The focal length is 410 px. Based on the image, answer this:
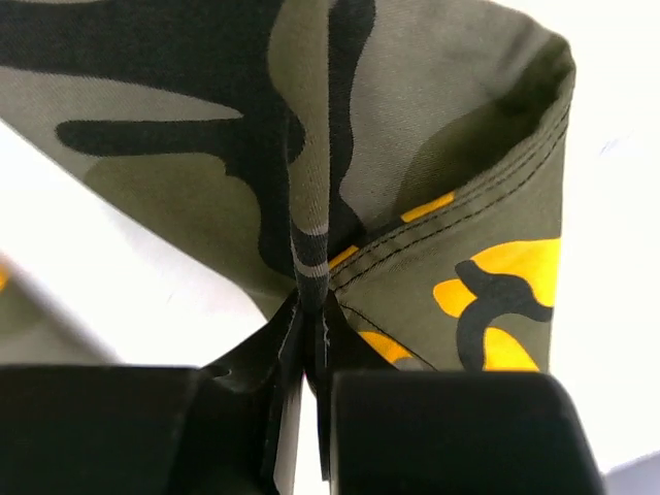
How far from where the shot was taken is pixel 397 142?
128 millimetres

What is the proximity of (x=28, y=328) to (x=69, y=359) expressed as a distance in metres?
0.019

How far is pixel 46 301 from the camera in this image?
0.144 metres

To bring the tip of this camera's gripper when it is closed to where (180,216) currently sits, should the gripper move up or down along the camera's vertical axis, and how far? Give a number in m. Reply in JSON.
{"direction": "up", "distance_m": 0.029}

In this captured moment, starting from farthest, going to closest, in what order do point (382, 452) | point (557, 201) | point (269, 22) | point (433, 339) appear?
point (433, 339)
point (557, 201)
point (269, 22)
point (382, 452)

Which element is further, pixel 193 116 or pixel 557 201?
pixel 557 201

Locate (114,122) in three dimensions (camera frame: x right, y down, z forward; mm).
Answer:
(-61, -37, 113)

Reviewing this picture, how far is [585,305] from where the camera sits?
193mm

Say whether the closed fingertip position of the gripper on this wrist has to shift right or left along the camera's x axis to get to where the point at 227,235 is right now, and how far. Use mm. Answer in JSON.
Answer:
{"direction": "left", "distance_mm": 29}

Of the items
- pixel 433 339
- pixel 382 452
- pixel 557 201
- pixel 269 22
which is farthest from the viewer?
pixel 433 339

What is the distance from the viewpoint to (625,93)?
13.8cm

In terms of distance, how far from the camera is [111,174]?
122 millimetres

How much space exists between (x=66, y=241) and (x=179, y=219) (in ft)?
0.128

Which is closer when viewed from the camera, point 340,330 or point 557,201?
point 340,330

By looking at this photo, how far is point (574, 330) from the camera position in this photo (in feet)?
0.663

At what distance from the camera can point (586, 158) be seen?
149 mm

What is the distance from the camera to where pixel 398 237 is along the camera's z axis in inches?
5.66

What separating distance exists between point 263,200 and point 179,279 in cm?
4.6

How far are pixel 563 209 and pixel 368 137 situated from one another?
0.296ft

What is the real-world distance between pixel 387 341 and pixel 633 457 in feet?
0.832

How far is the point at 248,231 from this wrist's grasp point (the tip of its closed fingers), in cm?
3.4

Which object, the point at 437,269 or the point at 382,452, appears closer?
the point at 382,452

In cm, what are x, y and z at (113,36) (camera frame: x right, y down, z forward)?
(-5.4, -5.4, 10.0)

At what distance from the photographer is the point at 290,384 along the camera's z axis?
66 mm

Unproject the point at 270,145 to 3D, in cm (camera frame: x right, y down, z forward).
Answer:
(-1.8, -3.3, 12.3)

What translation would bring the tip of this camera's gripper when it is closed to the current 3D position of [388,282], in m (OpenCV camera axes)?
(0.028, -0.006, 0.006)

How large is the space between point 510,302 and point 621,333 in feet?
0.295
